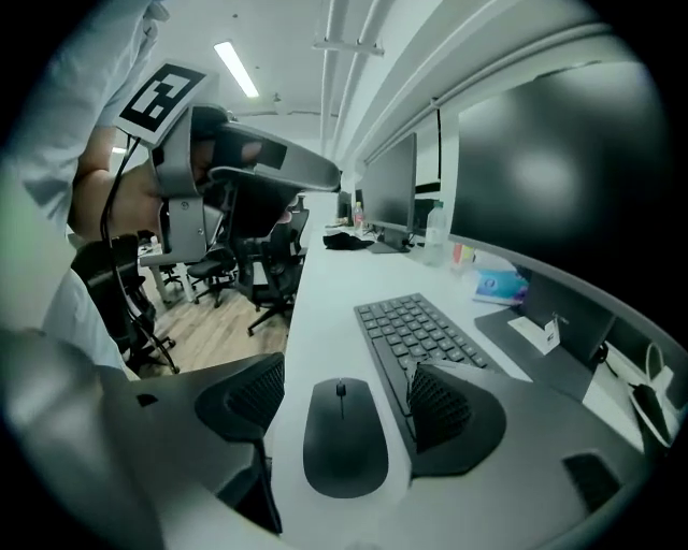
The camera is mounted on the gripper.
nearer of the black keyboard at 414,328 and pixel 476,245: the black keyboard at 414,328
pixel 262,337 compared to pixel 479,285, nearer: pixel 479,285
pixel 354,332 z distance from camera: 23.1 centimetres
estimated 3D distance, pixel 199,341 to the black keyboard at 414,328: 168.9 centimetres
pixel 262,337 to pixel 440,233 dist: 137.0 centimetres
